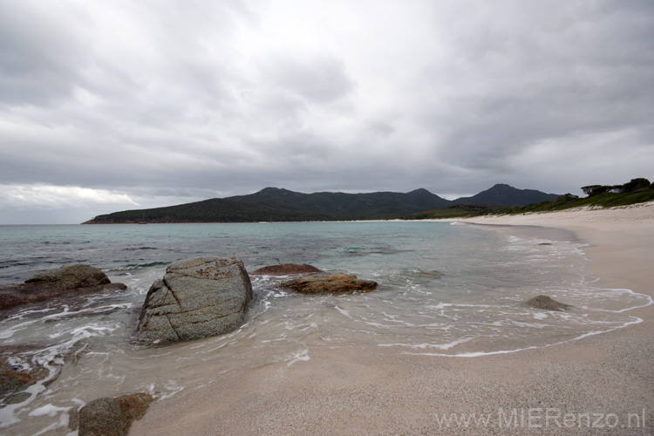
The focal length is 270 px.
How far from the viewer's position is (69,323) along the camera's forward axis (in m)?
7.46

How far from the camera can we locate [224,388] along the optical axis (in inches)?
165

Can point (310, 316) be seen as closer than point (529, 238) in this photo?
Yes

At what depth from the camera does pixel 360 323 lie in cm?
680

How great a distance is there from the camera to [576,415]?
115 inches

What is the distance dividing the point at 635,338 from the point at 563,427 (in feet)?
12.0

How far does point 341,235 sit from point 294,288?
1480 inches

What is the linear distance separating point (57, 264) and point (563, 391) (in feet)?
87.3

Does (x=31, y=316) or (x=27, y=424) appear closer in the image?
(x=27, y=424)

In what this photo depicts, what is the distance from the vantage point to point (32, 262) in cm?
1991

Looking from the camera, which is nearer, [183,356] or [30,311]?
[183,356]

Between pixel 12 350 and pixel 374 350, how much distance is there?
7.51m

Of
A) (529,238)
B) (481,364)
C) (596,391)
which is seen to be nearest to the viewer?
(596,391)

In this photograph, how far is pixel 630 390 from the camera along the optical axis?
10.8 ft

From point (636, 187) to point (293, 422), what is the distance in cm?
10448

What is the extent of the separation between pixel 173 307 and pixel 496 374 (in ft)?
23.0

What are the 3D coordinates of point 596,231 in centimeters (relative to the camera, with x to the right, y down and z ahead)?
(2690, 135, 2733)

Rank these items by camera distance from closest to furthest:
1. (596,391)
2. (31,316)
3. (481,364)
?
1. (596,391)
2. (481,364)
3. (31,316)

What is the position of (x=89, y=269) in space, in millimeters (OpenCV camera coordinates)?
(-10036, 2154, 11578)

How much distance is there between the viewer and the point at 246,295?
8453 mm

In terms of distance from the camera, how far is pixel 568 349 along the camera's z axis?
15.2 feet

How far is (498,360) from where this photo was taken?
4441mm

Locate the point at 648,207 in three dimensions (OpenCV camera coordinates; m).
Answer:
(42.71, -1.33, 36.44)
